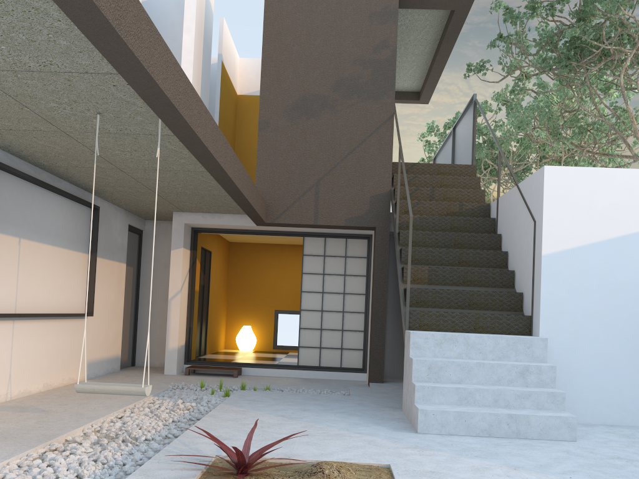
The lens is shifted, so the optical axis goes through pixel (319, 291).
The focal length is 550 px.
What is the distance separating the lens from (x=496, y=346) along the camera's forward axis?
466 centimetres

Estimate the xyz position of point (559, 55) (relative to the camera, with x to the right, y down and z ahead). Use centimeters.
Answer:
(328, -322, 753)

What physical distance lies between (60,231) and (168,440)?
9.82 ft

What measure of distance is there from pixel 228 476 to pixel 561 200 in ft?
12.2

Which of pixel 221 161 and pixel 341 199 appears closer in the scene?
pixel 221 161

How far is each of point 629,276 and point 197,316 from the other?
5791 millimetres

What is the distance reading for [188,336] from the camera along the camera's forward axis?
7.73 meters

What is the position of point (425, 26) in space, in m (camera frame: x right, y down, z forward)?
(1.58, -3.95, 8.21)

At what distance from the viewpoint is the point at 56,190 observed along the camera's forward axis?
544 centimetres

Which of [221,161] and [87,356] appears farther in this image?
[87,356]

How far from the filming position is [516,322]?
5.00m

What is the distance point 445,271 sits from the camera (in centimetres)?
554

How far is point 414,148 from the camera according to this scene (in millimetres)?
19307

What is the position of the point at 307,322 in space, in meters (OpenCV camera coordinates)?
(-0.16, 0.43, 7.79)

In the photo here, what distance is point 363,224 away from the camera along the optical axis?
277 inches

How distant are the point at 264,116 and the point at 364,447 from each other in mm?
4948

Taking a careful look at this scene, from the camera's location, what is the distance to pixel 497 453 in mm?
3572

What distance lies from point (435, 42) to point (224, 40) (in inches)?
139

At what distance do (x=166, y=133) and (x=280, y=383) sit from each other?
374 cm

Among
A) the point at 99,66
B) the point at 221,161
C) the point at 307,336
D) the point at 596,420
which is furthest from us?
the point at 307,336

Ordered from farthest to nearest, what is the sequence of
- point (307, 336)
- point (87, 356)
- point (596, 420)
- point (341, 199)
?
point (307, 336)
point (341, 199)
point (87, 356)
point (596, 420)

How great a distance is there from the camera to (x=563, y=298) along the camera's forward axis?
482cm

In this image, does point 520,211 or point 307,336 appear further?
point 307,336
